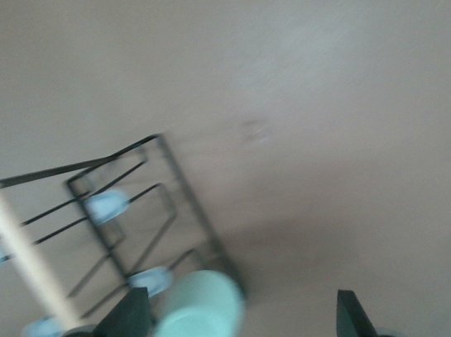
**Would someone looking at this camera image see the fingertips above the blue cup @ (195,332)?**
yes

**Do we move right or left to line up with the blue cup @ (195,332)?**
left

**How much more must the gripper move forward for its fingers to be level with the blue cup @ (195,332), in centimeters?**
7.5 centimeters

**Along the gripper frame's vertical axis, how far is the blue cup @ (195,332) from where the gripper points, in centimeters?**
down: 6.7 centimeters

